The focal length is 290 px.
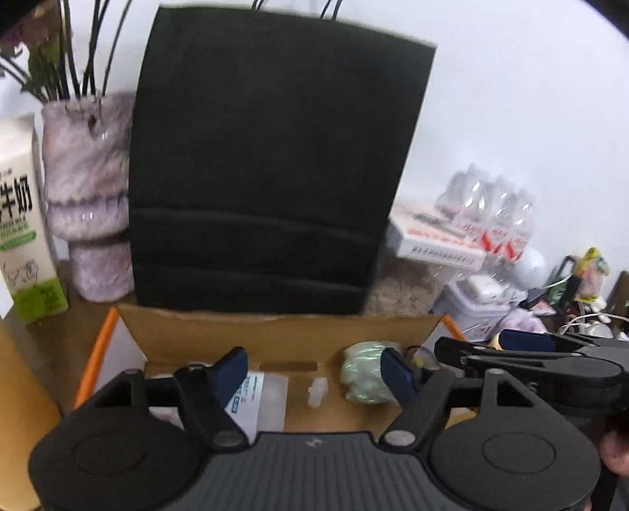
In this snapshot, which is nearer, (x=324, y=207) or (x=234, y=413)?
(x=234, y=413)

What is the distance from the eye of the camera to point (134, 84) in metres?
0.183

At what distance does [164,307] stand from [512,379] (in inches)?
12.81

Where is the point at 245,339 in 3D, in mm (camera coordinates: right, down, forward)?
(-61, 48, 246)

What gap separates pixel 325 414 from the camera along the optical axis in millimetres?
246

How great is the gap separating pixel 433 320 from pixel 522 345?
0.118 meters

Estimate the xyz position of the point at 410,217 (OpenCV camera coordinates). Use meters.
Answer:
(0.102, -0.072, 0.296)

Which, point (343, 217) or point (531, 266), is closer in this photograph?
point (343, 217)

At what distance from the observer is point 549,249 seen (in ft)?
1.542

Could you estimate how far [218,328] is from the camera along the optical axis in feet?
0.769

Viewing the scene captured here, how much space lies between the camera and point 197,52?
167 mm

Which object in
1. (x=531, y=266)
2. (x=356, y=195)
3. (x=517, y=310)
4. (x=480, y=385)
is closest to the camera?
(x=480, y=385)

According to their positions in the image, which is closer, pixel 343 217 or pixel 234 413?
pixel 234 413

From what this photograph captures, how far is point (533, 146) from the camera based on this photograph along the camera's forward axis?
13.33 inches

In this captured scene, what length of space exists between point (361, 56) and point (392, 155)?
94mm

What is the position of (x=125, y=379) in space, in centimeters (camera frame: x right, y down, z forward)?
(-6.5, 3.3, 8.1)

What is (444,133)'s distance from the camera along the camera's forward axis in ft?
1.079

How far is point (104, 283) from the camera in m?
0.279

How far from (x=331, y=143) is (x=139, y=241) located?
0.678 ft

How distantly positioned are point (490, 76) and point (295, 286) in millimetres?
399

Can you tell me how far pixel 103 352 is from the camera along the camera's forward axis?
0.169 m

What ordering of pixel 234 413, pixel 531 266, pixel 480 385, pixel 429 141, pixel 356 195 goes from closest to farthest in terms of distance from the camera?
pixel 480 385 → pixel 234 413 → pixel 356 195 → pixel 429 141 → pixel 531 266

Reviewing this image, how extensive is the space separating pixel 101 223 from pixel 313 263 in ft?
0.737
